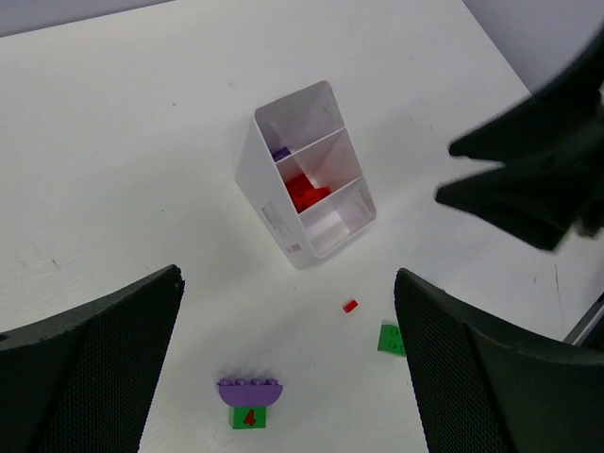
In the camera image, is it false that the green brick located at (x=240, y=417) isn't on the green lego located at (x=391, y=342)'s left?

Yes.

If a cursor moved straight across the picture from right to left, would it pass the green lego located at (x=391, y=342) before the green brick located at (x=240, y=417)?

Yes.

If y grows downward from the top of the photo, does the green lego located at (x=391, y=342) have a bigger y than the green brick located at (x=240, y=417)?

No.

